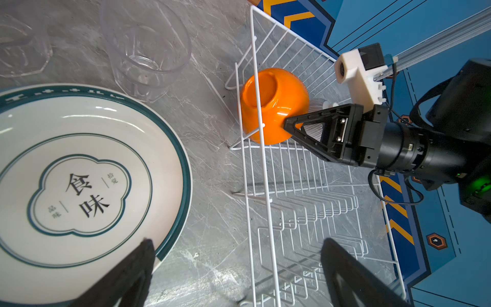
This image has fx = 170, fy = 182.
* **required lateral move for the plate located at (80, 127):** left
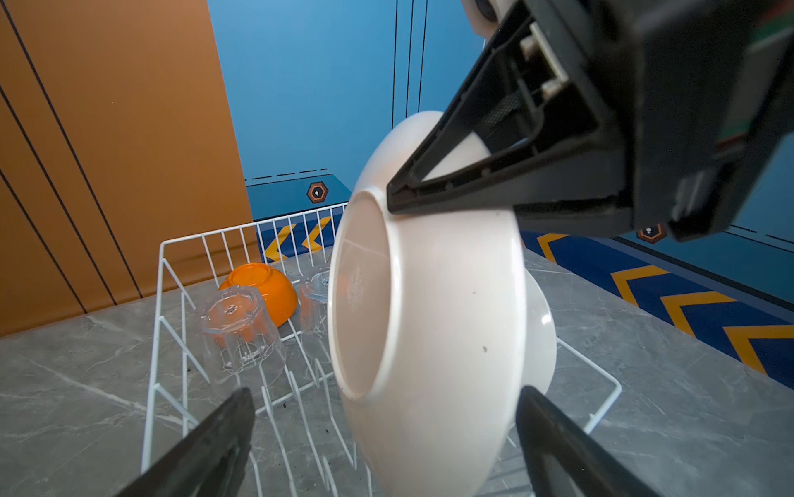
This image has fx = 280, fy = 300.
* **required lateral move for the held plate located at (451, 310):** right
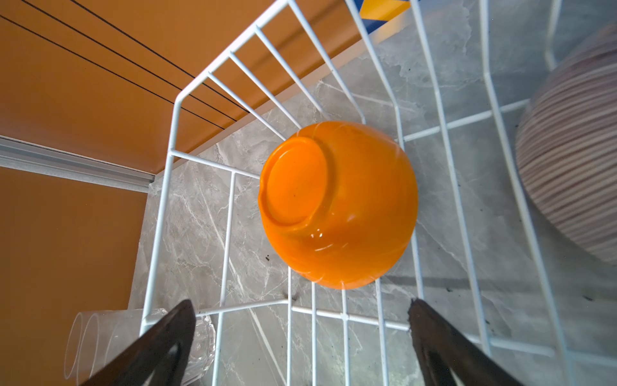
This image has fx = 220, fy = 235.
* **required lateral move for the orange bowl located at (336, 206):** right
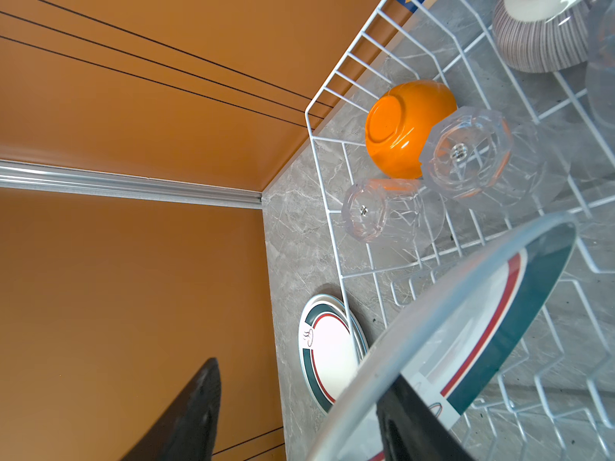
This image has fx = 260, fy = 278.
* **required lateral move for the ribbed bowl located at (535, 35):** right
